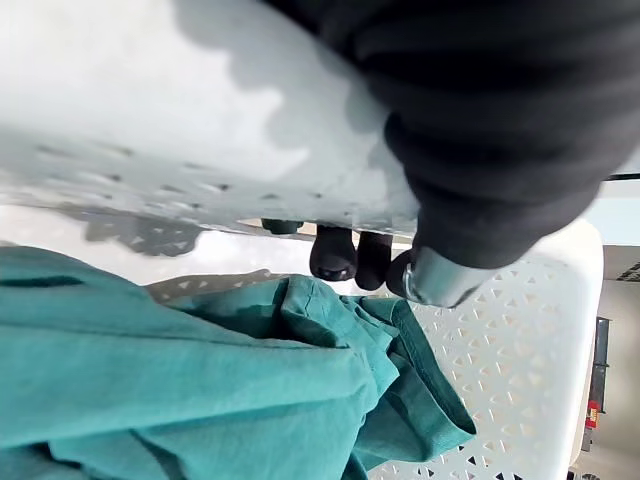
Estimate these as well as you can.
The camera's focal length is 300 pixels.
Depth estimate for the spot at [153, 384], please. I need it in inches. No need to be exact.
4 in
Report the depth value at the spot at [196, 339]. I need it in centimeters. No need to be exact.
11 cm
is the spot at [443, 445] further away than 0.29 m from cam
Nope
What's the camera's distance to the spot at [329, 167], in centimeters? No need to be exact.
7 cm
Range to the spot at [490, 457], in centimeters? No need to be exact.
20 cm
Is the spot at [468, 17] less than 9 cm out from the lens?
Yep
